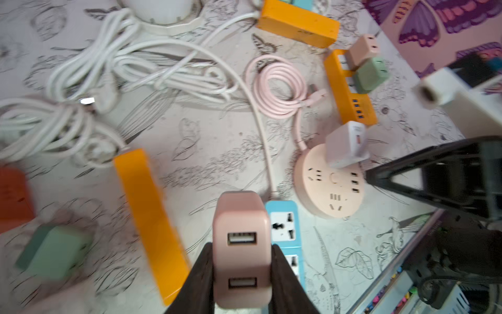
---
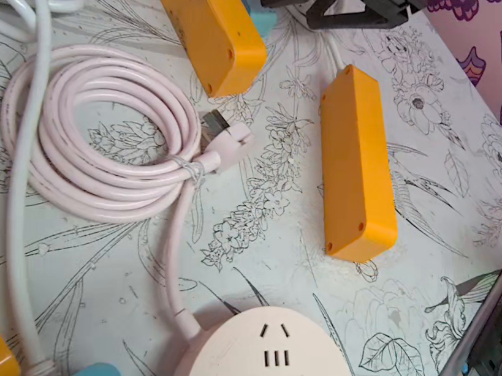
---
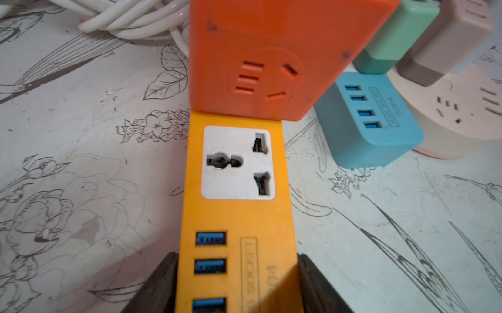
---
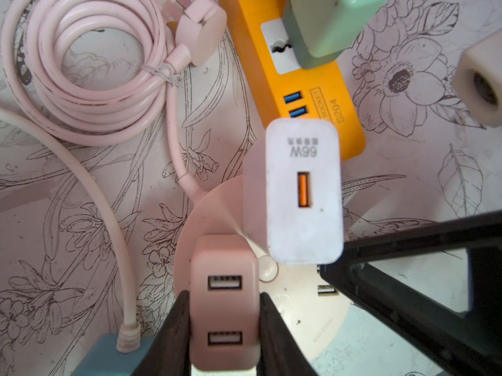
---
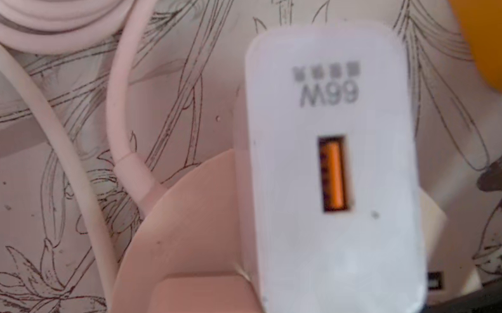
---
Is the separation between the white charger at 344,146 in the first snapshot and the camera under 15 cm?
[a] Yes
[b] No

b

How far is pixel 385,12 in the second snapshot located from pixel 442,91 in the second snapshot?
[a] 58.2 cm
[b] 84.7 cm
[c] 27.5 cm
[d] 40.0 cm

c

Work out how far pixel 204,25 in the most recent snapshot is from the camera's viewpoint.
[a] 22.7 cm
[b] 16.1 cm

b

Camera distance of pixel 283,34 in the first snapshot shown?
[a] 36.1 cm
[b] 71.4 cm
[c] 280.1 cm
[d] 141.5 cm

a

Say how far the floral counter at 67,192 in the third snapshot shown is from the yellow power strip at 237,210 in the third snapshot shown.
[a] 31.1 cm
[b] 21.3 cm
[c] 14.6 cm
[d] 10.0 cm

d

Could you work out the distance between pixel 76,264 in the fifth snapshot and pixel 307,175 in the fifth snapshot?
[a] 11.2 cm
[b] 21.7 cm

a

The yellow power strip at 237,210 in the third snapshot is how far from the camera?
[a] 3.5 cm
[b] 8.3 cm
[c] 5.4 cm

b

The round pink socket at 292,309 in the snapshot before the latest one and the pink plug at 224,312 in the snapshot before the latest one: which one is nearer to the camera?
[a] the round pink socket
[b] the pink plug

b

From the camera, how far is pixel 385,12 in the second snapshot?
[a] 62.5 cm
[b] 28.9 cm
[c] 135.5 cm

b

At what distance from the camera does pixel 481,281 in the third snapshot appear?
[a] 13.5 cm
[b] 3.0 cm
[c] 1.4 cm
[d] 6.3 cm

a

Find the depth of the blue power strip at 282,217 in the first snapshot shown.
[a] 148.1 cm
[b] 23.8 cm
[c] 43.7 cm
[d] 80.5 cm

b

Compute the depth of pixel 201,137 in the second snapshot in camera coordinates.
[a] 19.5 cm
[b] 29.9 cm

b

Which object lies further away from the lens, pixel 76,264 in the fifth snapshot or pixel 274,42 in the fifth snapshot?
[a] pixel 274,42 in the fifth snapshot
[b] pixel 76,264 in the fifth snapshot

b

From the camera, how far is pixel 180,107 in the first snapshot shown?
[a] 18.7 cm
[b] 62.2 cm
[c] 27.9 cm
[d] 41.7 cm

c

